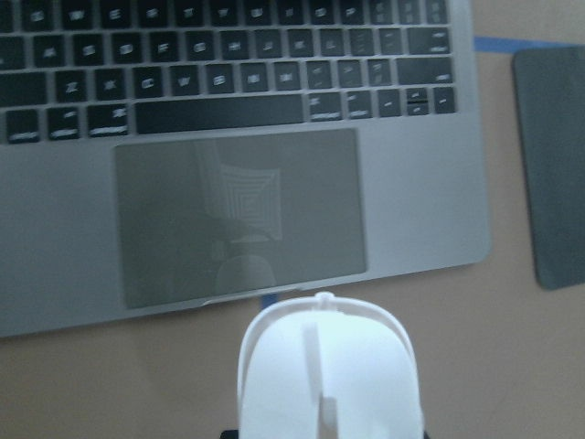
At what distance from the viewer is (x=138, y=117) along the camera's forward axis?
0.229 metres

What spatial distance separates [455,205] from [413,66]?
0.091 m

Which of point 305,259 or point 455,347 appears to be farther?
point 455,347

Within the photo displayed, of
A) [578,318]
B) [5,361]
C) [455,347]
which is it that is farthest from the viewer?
[578,318]

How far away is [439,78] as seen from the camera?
10.56 inches

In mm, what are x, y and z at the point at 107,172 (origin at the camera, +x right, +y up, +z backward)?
(-98, 26, -226)

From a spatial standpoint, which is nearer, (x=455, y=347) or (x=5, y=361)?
(x=5, y=361)

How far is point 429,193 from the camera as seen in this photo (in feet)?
0.869

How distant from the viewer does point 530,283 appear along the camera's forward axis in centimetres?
28.8

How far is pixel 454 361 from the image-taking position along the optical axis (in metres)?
0.274

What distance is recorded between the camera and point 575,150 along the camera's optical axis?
298 millimetres

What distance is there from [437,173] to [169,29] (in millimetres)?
179

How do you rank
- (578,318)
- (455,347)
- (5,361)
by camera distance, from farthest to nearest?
1. (578,318)
2. (455,347)
3. (5,361)

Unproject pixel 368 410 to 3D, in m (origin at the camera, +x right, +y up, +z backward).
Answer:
(0.024, -0.060, -0.136)

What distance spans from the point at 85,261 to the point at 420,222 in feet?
0.636

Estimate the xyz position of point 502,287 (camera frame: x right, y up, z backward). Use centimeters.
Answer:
(14.0, -4.4, -28.3)

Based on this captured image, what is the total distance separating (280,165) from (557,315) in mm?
218

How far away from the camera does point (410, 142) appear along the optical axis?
26.3cm

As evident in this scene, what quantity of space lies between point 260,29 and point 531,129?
19.4cm

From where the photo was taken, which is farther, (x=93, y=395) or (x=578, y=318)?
(x=578, y=318)

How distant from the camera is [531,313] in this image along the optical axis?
0.287 m

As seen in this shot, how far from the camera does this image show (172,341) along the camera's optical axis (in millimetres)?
237

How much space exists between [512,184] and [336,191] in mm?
128
